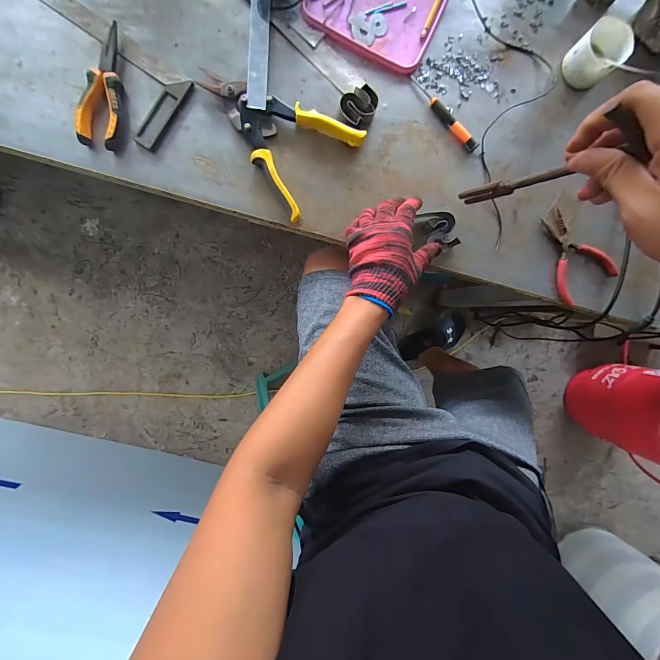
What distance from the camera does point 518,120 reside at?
1.669 ft

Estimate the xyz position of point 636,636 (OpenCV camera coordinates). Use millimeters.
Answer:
(889, 890, 975)

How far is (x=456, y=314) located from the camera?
127.6cm

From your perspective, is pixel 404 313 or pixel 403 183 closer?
pixel 403 183

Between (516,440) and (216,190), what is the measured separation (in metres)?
0.64

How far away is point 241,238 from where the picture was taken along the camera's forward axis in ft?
3.99

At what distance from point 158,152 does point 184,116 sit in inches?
2.47

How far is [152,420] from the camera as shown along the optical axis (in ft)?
4.00

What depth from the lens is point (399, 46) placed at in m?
0.49

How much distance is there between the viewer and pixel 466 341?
4.317 ft

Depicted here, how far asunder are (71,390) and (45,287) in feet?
1.23

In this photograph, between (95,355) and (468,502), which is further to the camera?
(95,355)

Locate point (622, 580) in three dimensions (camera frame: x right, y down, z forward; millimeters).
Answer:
(996, 851, 1144)

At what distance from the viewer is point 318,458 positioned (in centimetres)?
36.3

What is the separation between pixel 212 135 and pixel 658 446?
1.43 m

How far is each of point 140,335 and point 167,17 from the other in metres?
0.98

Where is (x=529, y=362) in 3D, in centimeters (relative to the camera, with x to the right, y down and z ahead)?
(80.0, 12.9, 134.5)

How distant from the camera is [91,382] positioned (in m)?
1.19

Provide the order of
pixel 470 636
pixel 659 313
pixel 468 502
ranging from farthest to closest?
pixel 659 313
pixel 468 502
pixel 470 636

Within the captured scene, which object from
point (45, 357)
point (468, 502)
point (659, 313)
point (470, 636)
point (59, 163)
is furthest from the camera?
point (45, 357)

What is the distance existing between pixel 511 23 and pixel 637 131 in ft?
1.46

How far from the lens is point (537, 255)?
0.53 metres

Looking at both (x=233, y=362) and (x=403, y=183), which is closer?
(x=403, y=183)
